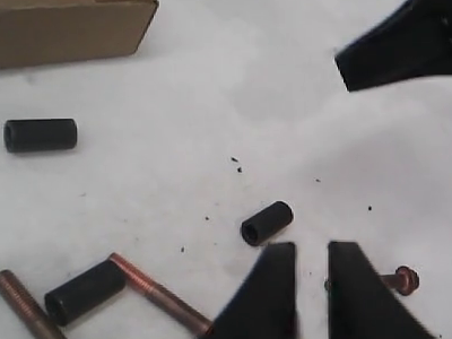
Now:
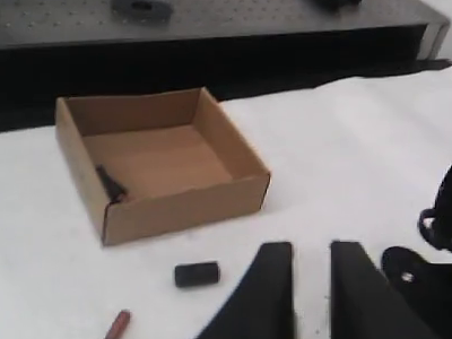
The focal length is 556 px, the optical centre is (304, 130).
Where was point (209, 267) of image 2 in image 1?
[61, 126]
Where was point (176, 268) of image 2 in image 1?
[8, 124]
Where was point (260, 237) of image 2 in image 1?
[136, 90]
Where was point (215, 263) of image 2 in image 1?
[70, 122]
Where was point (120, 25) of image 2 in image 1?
out of view
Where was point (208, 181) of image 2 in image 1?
[59, 1]
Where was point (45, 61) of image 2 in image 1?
out of view
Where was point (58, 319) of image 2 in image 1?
out of view
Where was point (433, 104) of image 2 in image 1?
out of view
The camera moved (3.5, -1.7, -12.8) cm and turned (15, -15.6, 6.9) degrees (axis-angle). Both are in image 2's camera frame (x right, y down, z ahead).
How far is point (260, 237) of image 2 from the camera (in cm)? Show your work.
In image 1: (136, 90)
Lens distortion: small
Without the rotation = (136, 90) rotated by (-15, 15.6, -6.9) degrees = (296, 247)
Shift in x = 296 - 260 = 36 px
Pixels from centre = 296 - 304 = -8 px
Depth = (focal length × move right - pixels from centre × move ahead) / shift = (556 × 3.5 - (-8) × (-12.8)) / 36 = (1946 - 102.4) / 36 = 1843.6 / 36 = 51.2 cm
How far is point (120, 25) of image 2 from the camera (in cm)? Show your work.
In image 1: out of view, so can't triangulate
Depth ≈ 65.5 cm
